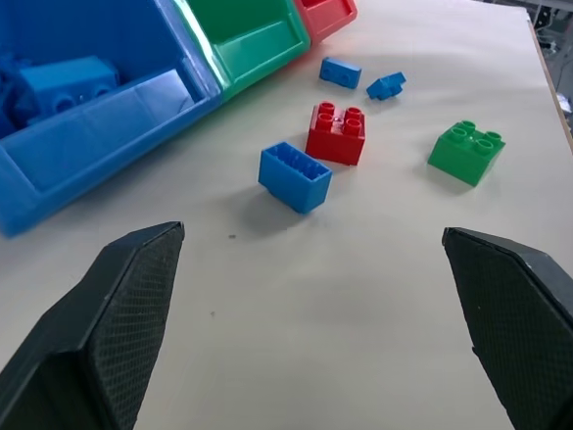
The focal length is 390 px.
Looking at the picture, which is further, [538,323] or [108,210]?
[108,210]

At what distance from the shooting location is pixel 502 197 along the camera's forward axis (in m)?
0.215

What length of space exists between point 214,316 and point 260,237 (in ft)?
0.148

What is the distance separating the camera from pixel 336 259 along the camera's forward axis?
164mm

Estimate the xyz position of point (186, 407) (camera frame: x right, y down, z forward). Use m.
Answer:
(-0.027, 0.053, 0.106)

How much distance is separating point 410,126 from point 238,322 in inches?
7.57

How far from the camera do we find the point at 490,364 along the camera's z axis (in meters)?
0.079

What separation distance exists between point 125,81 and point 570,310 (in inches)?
8.29

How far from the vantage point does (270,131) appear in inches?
9.17

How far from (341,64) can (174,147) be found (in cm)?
15.5

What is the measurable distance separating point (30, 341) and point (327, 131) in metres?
0.175

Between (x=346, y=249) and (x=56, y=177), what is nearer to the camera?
(x=56, y=177)

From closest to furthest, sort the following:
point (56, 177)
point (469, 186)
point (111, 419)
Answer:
point (111, 419) → point (56, 177) → point (469, 186)

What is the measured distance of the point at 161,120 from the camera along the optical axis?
16.7cm

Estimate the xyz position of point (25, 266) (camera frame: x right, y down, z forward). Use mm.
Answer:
(-95, 19, 139)

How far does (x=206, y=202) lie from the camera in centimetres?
18.0

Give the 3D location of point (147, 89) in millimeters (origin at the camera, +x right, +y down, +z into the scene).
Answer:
(-59, -54, 164)

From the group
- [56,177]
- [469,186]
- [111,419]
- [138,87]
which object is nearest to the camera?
[111,419]

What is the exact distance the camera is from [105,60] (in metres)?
0.200

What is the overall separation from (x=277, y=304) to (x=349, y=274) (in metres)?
0.034

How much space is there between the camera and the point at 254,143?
221mm

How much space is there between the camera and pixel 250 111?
247mm

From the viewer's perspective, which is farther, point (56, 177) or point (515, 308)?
point (56, 177)
